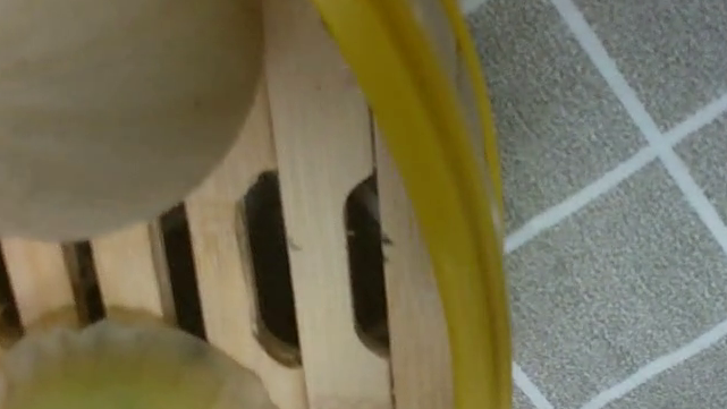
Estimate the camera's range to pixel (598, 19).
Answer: roughly 15.1 centimeters
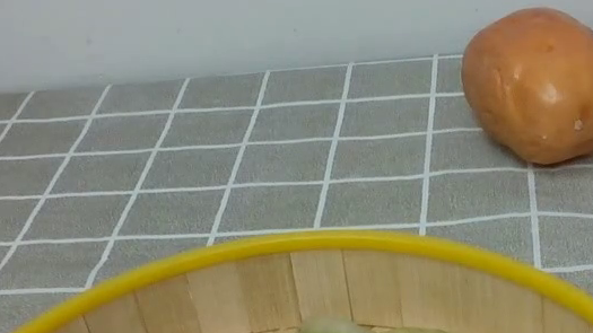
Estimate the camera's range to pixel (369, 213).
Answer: roughly 35.1 centimeters
